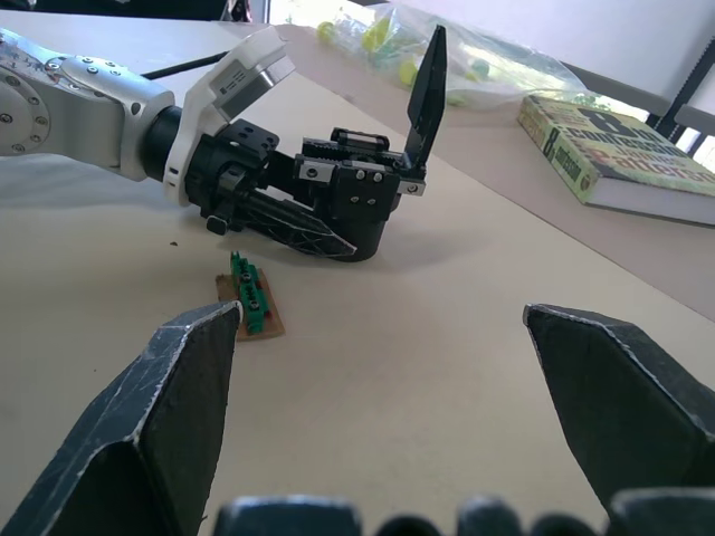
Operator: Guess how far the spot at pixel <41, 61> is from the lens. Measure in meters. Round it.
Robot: 0.24 m.
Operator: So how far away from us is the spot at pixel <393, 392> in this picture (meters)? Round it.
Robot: 0.21 m.
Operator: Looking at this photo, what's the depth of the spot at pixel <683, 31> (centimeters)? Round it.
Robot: 75 cm.
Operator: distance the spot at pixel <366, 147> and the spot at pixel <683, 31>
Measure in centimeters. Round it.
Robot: 81 cm.
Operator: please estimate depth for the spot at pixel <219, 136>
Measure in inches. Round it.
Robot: 10 in.
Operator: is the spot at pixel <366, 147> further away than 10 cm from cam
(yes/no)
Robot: Yes.
